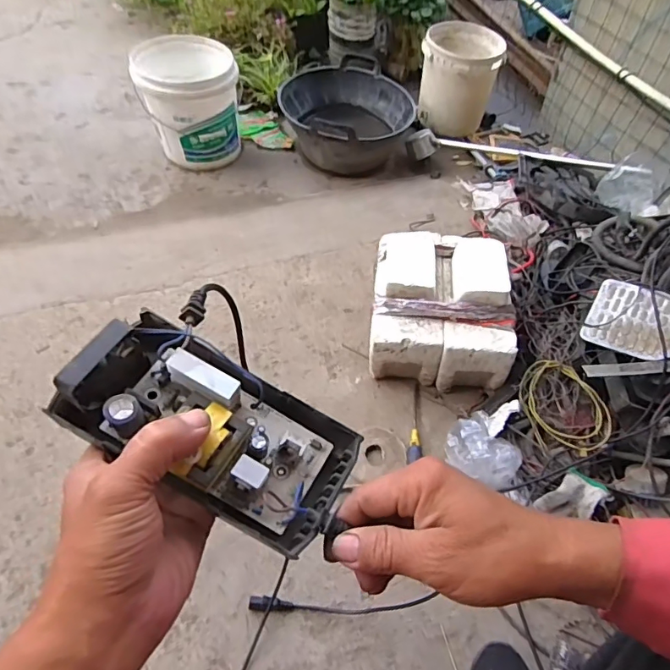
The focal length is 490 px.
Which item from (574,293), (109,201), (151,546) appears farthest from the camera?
(109,201)

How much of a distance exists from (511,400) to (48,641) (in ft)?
2.435

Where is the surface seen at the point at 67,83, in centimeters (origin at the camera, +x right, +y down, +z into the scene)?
(-77.5, -73.6, 159.4)

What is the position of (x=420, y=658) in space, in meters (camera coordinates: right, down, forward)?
(0.119, 0.438, 0.617)

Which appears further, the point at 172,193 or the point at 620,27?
the point at 172,193

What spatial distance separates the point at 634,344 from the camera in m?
0.741

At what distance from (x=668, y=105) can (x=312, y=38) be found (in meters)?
1.141

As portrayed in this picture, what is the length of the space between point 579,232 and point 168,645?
1.100 m

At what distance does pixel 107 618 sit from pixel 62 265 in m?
1.034

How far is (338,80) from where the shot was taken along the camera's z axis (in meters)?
1.461

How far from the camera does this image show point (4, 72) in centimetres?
160.6

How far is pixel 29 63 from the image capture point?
1.639m

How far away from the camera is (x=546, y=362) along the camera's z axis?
0.810m

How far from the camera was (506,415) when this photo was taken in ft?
2.640

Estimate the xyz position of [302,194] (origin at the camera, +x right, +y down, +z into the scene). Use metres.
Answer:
(-0.074, -0.366, 1.343)

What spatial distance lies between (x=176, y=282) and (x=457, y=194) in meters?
0.729

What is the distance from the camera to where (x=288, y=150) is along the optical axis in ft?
4.758

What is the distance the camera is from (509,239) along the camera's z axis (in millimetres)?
1104

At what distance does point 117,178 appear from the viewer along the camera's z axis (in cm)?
136.7

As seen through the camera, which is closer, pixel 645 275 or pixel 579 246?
pixel 645 275

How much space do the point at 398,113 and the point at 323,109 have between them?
21.0cm

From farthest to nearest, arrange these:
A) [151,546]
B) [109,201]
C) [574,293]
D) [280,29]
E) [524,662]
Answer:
[280,29] > [109,201] > [574,293] > [524,662] > [151,546]

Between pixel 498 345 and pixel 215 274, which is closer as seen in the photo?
pixel 498 345
